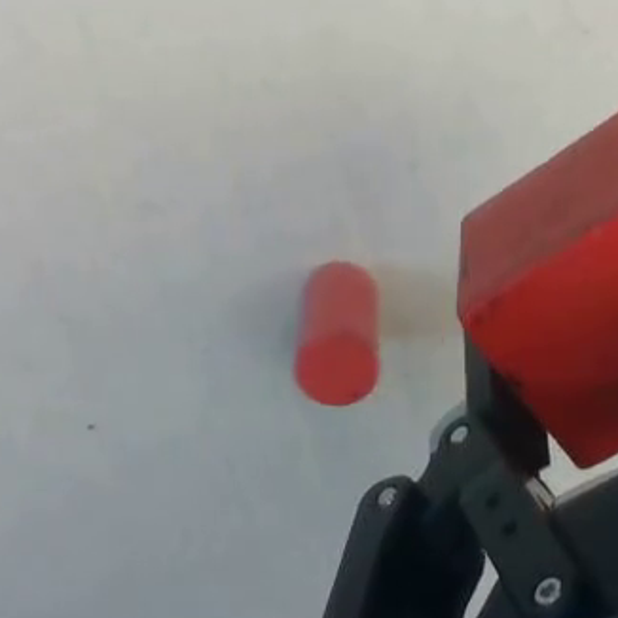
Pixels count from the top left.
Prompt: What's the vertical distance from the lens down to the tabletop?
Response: 40.4 cm.

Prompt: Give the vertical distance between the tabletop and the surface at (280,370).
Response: 0.0 cm.

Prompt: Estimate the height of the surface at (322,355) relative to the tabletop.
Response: 6.0 cm.

